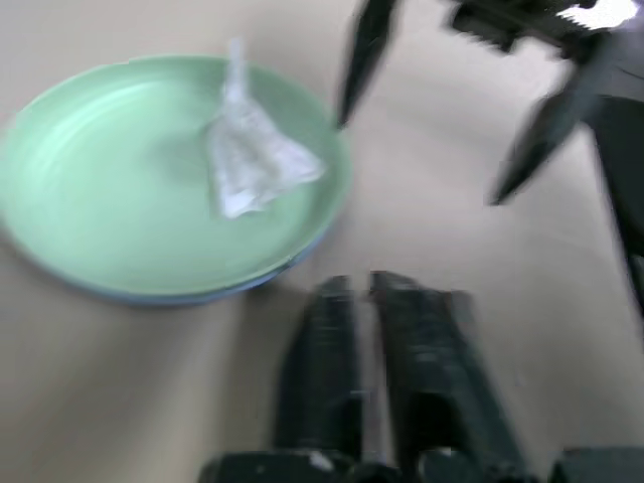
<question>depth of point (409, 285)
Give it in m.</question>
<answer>roughly 0.085 m</answer>
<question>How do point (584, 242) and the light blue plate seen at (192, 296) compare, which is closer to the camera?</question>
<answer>the light blue plate seen at (192, 296)</answer>
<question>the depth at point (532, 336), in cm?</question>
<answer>roughly 20.9 cm</answer>
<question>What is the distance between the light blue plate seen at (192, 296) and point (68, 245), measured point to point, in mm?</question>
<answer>roughly 71 mm</answer>
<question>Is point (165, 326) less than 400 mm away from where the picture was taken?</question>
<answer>yes</answer>
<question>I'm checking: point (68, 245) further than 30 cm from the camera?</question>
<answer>no</answer>
